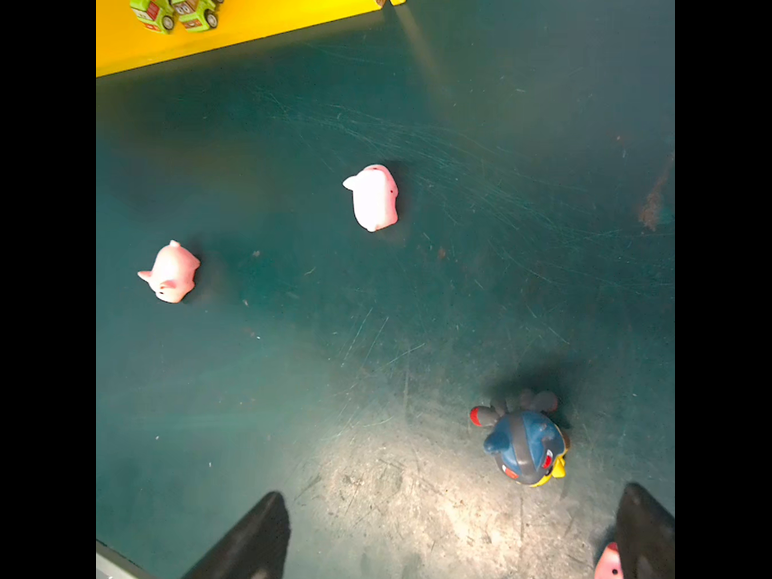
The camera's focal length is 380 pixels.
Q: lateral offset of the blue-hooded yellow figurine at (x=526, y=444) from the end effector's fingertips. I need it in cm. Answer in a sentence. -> Relative to the jaws, the side-to-side position of the blue-hooded yellow figurine at (x=526, y=444) is 4.2 cm right.
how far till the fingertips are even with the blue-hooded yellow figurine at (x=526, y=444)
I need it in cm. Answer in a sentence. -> Moving straight along its axis, the tool tip reaches the level of the blue-hooded yellow figurine at (x=526, y=444) after 7.2 cm.
